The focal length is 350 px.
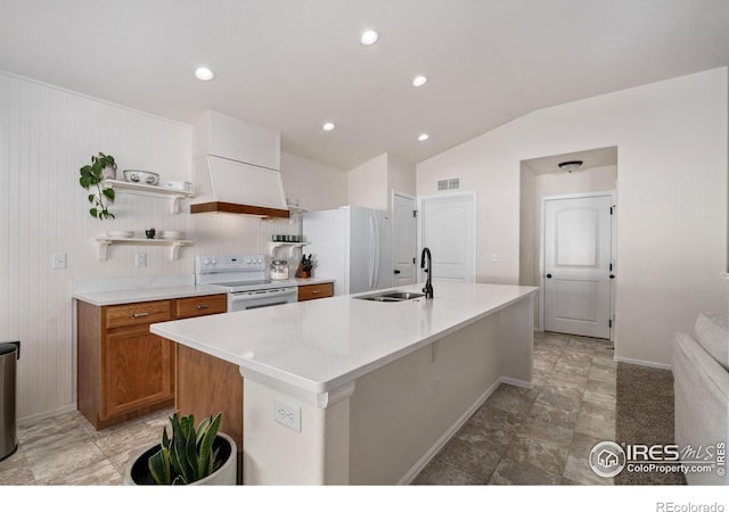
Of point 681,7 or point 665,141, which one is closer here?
point 681,7

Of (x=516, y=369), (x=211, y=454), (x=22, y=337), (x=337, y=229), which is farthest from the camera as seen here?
(x=337, y=229)

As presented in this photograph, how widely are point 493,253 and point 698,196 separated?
6.42 ft

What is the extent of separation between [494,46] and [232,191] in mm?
2523

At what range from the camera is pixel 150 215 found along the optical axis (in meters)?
2.92

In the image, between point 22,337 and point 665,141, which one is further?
point 665,141

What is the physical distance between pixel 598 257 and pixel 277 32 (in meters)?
4.47

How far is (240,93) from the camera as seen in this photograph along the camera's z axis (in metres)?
2.84

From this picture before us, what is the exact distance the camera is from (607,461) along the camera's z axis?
186 cm

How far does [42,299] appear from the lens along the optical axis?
2.38m

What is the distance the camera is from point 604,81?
3.35 m

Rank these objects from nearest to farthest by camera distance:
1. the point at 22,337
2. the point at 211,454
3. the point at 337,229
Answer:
the point at 211,454
the point at 22,337
the point at 337,229

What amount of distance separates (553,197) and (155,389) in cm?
497

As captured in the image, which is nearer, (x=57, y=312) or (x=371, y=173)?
(x=57, y=312)

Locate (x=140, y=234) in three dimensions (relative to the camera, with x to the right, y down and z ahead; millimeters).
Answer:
(-1819, -171, 2855)

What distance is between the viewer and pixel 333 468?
0.98 meters

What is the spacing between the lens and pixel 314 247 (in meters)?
4.29

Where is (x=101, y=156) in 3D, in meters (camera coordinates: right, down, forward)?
(-1.90, -0.72, 2.54)

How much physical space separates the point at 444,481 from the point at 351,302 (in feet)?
3.36

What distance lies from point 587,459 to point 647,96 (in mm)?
3367

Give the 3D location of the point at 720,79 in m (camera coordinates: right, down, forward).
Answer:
(2.92, -1.45, 2.88)

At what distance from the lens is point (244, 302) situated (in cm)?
300

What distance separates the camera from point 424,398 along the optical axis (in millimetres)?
1820
